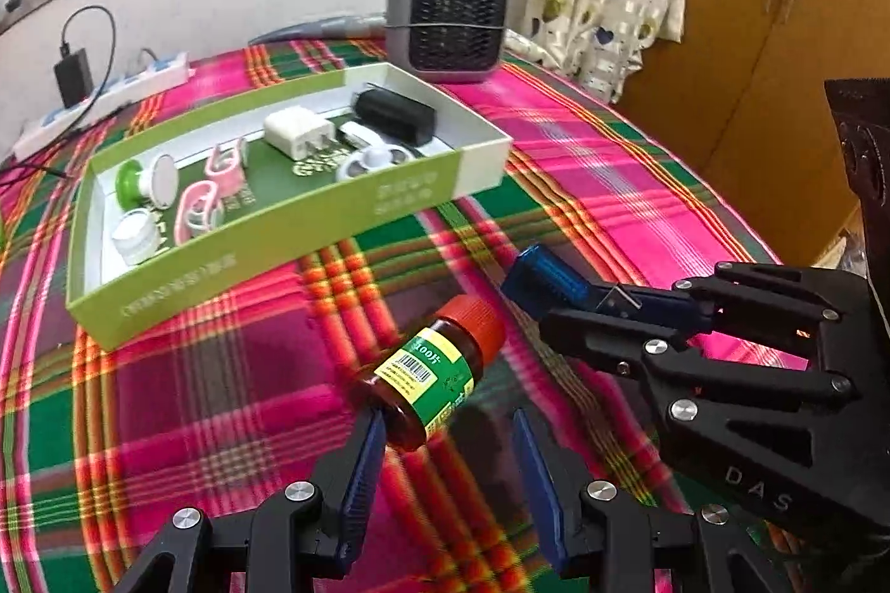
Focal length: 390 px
> Which horizontal direction in the frame leads the power strip to the grey heater?
Right
> Pretend the robot grabs the brown bottle and brings it to the power strip. Does the gripper carry it left or right in the frame?
Left
> If the brown bottle stays put, which way does the long green box seen at (114, 304) go to reach it, right or left?
Right
> i need to know: does the brown bottle go farther from the camera or closer to the camera when it's moved to the grey heater?
Farther
> On the screen, to get to the power strip, which vertical direction does the long green box seen at (114, 304) need to take?
Up
> Considering only width, is the brown bottle too wide to pass between fingers opened to 60 millimetres? Reply YES or NO.
NO
> If the robot picked up the long green box seen at (114, 304) and set it down at the grey heater, would the object move farther from the camera or closer to the camera?
Farther
> The power strip is the target. Does the long green box seen at (114, 304) need to go farther from the camera or closer to it to reach it? Answer with one word.
Farther
